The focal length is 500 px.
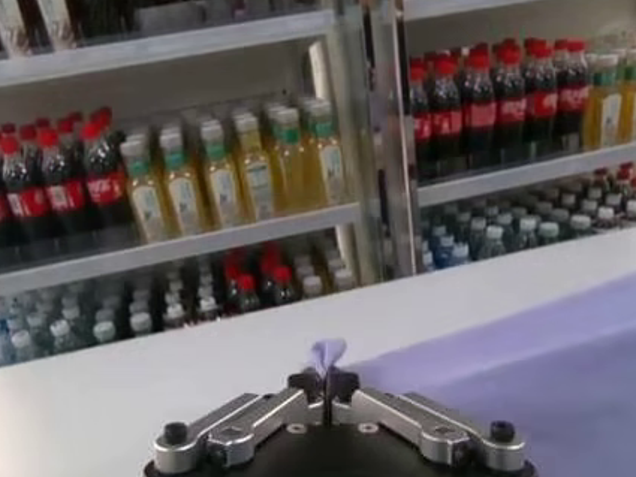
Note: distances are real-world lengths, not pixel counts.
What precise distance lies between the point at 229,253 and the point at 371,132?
0.456 metres

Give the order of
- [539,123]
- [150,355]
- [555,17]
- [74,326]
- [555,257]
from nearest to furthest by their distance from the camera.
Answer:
[150,355] < [555,257] < [74,326] < [539,123] < [555,17]

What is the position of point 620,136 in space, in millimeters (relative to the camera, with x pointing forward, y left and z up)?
(1132, -666, 223)

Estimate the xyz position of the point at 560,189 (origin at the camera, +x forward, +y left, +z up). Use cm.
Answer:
(135.5, -64.4, 13.0)

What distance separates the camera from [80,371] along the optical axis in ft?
1.289

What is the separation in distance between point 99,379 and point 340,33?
0.762 meters

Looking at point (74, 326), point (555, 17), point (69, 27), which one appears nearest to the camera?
point (69, 27)

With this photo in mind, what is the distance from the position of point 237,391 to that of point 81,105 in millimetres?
1037

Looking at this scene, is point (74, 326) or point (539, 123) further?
point (539, 123)

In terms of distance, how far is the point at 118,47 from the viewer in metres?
0.839

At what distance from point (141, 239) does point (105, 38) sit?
0.366 m

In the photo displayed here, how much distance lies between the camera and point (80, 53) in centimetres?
82.9

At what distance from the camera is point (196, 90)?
1.207 metres

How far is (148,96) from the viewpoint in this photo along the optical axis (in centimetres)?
118.1

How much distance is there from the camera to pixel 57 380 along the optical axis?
1.263ft

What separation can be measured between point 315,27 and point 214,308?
0.569m

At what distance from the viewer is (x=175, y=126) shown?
100.2cm

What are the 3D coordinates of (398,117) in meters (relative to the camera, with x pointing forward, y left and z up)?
(0.864, -0.137, 0.206)

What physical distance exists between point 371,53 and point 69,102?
73.9 centimetres

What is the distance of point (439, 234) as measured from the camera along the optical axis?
120.4cm

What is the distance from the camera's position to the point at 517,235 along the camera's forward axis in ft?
3.718

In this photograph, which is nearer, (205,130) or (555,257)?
(555,257)

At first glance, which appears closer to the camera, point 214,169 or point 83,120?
point 214,169
